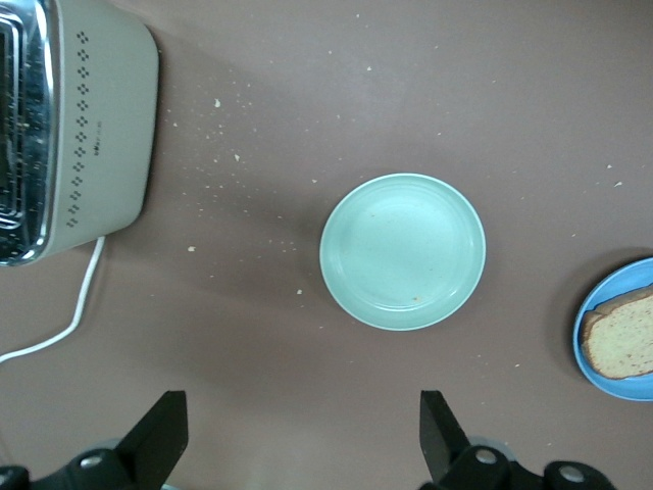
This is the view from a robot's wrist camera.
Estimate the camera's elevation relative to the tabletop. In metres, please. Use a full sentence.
The lens's height over the tabletop is 0.486 m.
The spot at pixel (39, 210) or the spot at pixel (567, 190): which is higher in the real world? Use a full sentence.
Of the spot at pixel (39, 210) and the spot at pixel (567, 190), the spot at pixel (39, 210) is higher.
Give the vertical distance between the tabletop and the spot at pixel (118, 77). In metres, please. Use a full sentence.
The spot at pixel (118, 77) is 0.096 m above the tabletop.
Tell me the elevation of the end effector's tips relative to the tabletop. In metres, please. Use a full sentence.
The fingertips are 0.345 m off the tabletop.
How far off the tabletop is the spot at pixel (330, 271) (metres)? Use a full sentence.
Measured up from the tabletop, the spot at pixel (330, 271) is at 0.015 m.
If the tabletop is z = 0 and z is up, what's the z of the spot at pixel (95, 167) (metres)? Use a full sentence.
Relative to the tabletop, the height of the spot at pixel (95, 167) is 0.122 m.
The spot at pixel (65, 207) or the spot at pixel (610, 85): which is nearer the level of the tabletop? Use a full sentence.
The one that's lower is the spot at pixel (610, 85).
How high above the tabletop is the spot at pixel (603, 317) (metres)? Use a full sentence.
Relative to the tabletop, the height of the spot at pixel (603, 317) is 0.024 m.
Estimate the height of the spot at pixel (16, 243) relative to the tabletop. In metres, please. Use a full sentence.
Relative to the tabletop, the height of the spot at pixel (16, 243) is 0.180 m.
